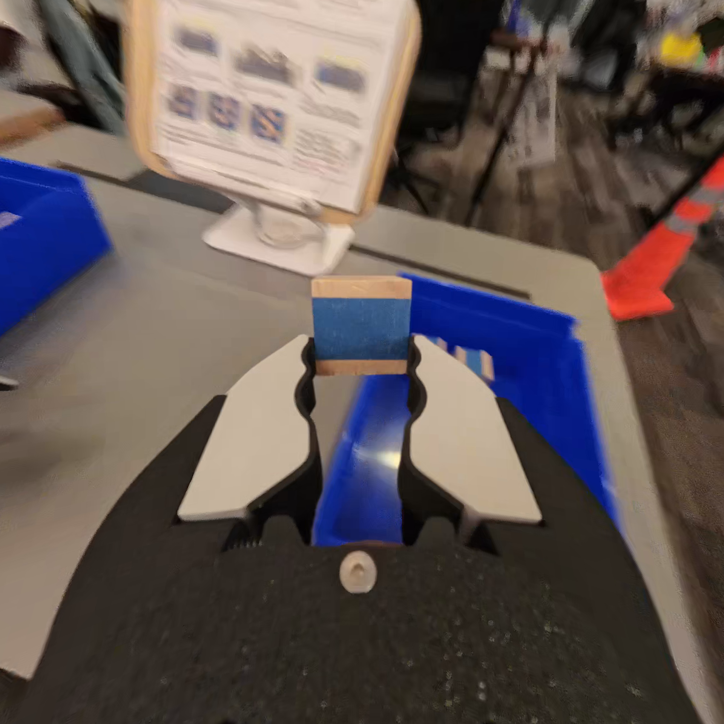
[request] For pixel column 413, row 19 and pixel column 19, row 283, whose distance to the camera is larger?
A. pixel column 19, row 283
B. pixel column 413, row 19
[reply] A. pixel column 19, row 283
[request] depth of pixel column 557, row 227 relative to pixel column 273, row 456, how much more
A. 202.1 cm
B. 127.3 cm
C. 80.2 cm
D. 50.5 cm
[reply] A. 202.1 cm
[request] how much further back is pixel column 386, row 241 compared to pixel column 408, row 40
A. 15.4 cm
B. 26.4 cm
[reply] B. 26.4 cm
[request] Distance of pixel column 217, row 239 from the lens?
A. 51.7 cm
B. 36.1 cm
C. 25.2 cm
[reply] A. 51.7 cm
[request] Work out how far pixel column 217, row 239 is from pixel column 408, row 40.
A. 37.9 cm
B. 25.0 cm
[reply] A. 37.9 cm
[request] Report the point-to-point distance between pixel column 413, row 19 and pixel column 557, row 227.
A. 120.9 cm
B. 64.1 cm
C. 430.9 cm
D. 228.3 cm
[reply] D. 228.3 cm
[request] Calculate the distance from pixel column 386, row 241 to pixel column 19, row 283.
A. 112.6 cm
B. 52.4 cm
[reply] B. 52.4 cm
